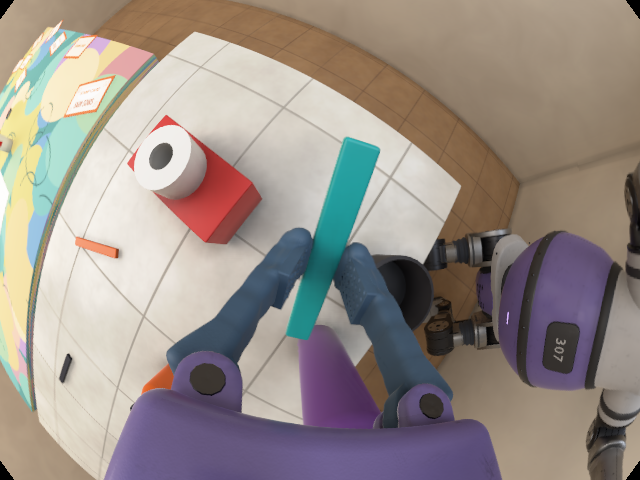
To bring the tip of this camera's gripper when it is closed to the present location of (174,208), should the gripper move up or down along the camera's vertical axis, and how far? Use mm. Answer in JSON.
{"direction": "up", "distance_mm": 48}

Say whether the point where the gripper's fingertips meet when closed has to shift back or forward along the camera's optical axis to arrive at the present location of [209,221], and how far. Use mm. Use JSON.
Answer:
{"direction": "forward", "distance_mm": 115}

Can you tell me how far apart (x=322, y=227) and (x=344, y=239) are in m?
0.01

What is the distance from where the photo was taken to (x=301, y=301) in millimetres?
144

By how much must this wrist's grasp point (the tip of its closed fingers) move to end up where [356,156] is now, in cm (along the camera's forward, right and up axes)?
(-3.3, 1.5, 4.8)

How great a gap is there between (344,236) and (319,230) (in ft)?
0.04

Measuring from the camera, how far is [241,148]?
1.137 feet

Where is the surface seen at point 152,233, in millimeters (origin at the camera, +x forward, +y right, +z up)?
(323, -281, 11)

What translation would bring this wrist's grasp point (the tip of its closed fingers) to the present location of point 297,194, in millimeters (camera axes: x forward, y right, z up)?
(218, -37, 80)

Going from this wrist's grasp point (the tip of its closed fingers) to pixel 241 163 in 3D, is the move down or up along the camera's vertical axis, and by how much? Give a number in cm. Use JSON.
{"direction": "up", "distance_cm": 13.2}

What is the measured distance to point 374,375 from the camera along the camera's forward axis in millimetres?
1099

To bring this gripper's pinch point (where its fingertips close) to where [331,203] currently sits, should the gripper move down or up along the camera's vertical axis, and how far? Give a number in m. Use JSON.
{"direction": "up", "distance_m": 0.028}

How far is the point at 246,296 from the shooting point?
0.08 meters

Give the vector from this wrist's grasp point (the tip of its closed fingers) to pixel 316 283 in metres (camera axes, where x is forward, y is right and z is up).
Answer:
(0.002, -0.004, -0.016)

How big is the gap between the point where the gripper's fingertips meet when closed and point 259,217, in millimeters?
234

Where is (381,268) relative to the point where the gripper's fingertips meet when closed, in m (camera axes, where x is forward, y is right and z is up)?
(0.222, 0.094, -0.035)

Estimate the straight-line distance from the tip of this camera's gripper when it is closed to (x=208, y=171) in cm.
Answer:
20.2

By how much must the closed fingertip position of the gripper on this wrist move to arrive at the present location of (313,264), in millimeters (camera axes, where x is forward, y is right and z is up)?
(-5, -6, -4)

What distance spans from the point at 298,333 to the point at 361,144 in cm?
13.1

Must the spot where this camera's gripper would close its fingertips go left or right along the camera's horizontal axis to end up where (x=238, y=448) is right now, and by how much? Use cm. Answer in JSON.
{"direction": "left", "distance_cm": 1.6}
